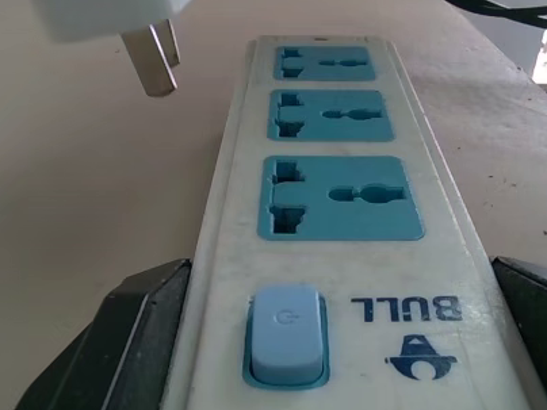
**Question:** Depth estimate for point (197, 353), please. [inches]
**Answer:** That's 3.2 in.

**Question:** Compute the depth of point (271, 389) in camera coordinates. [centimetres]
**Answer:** The depth is 7.5 cm.

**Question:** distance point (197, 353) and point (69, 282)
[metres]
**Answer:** It's about 0.078 m.

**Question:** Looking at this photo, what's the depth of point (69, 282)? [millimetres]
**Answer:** It's about 145 mm away.

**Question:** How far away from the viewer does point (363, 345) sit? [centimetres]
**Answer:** I'd say 8.1 cm.

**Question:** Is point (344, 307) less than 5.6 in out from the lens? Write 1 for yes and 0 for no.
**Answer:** 1

